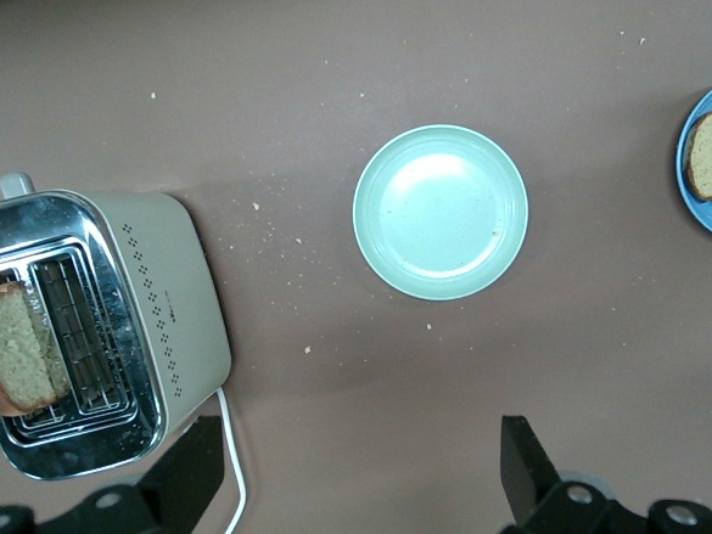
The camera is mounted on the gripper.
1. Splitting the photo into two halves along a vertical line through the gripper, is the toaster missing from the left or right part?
right
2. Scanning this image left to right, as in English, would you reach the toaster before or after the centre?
before
